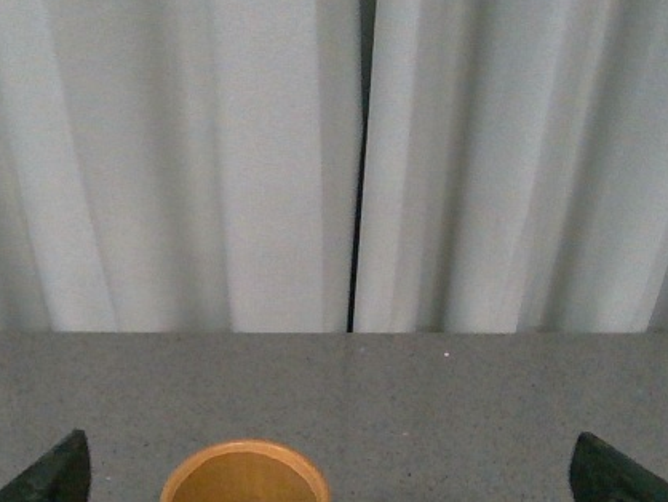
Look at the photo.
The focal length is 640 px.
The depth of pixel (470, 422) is 551 mm.
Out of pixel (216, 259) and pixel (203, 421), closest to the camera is pixel (203, 421).
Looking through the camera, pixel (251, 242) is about 624 mm away.
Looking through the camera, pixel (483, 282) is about 667 mm away.
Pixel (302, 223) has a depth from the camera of 608 mm.
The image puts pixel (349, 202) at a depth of 623 mm.
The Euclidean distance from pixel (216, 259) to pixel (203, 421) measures 188 mm.
